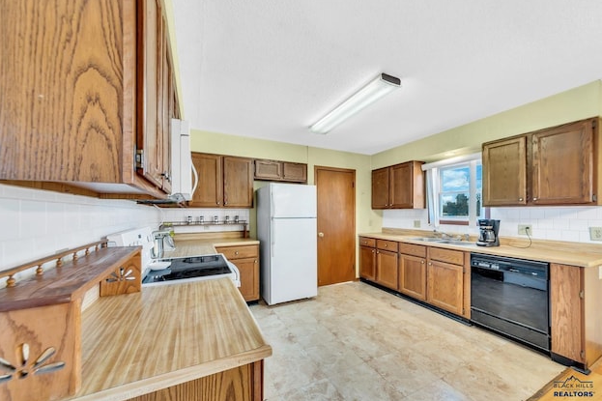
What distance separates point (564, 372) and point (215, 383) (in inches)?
106

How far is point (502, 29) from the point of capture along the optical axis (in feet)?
4.79

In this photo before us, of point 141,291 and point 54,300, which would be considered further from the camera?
point 141,291

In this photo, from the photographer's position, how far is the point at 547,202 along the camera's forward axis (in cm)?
224

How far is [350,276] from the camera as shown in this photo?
4.23 meters

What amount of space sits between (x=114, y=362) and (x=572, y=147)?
133 inches

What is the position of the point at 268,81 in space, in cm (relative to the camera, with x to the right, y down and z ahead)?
(-28, -101, 204)

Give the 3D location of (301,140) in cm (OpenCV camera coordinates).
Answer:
(1, -93, 369)

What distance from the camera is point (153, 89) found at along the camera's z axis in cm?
84

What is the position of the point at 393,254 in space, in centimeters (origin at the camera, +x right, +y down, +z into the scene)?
(138, 80, 357)

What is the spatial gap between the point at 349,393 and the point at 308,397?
29 centimetres

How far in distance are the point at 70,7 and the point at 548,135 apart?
131 inches

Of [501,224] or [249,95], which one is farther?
[501,224]

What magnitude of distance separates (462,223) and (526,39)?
2415 mm

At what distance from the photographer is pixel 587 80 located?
6.55 feet

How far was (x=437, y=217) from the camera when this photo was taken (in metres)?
3.67

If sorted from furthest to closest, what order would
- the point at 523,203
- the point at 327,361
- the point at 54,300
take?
the point at 523,203 → the point at 327,361 → the point at 54,300

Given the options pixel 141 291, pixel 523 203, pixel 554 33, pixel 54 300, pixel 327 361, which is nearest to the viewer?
pixel 54 300

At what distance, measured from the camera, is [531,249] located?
7.89 ft

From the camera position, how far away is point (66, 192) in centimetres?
91

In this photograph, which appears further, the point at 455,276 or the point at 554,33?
the point at 455,276

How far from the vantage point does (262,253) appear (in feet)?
11.3

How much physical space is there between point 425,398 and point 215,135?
3.50 m
